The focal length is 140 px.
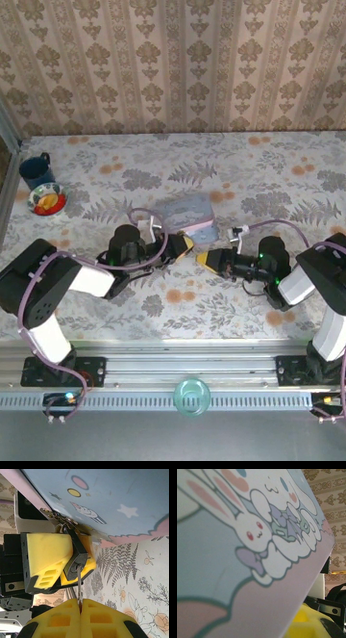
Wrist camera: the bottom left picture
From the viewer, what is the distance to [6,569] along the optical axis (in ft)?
0.464

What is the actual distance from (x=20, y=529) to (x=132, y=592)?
0.168m

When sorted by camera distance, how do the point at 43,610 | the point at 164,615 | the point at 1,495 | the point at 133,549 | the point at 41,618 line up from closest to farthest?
the point at 41,618
the point at 164,615
the point at 133,549
the point at 43,610
the point at 1,495

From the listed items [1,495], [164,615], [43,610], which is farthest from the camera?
[1,495]

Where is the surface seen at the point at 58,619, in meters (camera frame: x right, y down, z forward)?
(-0.014, 0.035, 0.072)

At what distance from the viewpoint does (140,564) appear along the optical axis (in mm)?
177

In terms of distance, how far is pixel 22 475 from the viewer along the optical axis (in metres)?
0.066

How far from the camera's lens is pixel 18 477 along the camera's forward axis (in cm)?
6.8

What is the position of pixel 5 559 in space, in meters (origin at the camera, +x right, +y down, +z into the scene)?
(-0.085, 0.007, 0.143)

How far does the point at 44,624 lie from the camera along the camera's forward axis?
62mm

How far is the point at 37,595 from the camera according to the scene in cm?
74.1

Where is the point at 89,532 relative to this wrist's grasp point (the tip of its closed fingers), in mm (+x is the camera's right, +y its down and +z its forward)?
(6, -52, 15)

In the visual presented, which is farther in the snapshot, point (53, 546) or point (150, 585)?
point (150, 585)

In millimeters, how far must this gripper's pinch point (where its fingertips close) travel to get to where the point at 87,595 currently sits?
284

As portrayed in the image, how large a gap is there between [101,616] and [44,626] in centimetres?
2.9

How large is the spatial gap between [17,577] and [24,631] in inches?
4.13

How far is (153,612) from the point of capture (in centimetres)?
14.9

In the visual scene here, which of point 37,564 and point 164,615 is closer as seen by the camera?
point 37,564

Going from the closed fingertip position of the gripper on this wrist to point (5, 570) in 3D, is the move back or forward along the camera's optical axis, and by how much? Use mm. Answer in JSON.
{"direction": "forward", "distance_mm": 48}

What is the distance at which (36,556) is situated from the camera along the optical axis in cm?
9.7

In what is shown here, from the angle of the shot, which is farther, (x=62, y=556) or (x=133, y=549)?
(x=133, y=549)

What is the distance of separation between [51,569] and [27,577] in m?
0.026

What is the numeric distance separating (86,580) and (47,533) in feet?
1.013

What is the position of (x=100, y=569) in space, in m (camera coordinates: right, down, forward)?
(0.034, 0.036, 0.306)

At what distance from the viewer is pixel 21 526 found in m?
0.167

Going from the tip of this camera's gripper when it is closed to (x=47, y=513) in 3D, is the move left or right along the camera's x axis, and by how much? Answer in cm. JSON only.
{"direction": "left", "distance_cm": 2.7}

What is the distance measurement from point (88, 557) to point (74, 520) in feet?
0.097
